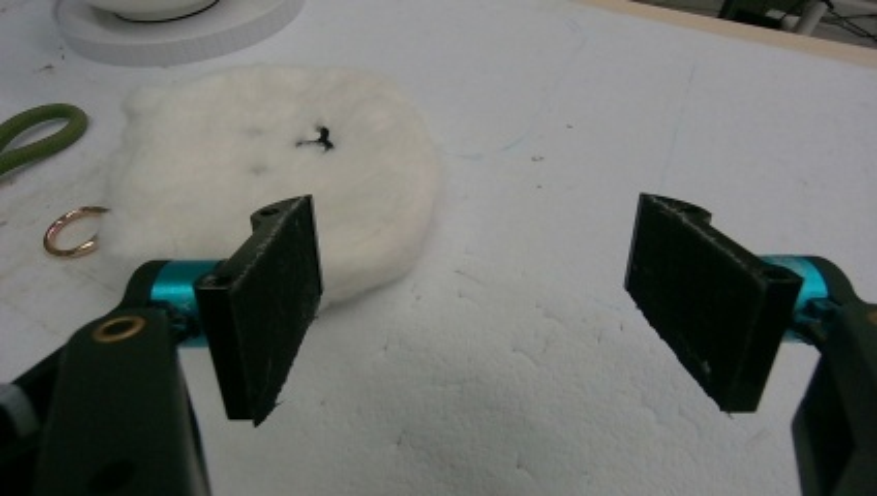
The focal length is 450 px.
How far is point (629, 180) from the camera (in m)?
0.214
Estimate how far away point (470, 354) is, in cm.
15.8
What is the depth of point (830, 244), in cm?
18.8
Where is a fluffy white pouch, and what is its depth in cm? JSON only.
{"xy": [224, 151], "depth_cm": 19.4}
